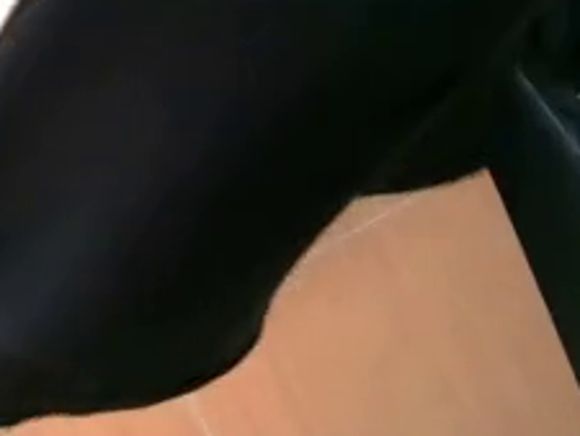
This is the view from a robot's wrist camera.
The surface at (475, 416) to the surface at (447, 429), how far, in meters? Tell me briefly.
0.06 metres
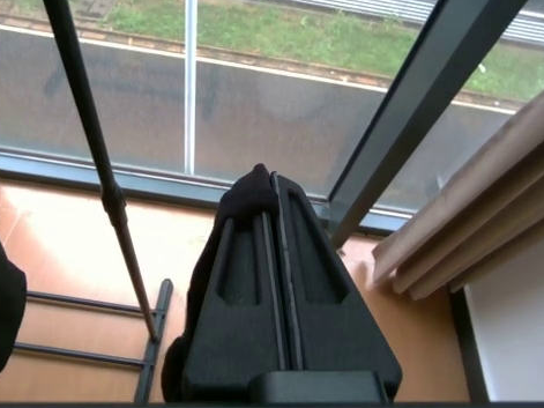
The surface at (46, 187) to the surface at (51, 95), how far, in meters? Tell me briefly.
0.40 metres
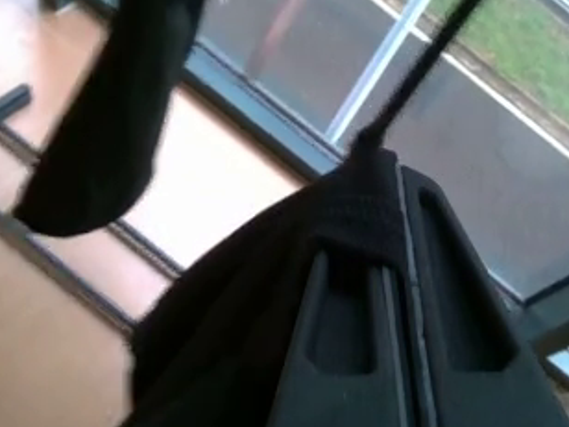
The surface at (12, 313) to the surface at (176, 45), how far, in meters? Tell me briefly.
0.89 metres
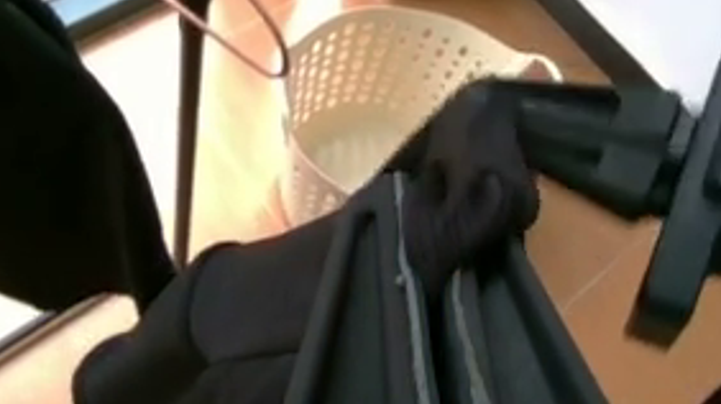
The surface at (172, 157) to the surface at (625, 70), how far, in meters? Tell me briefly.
1.01 metres
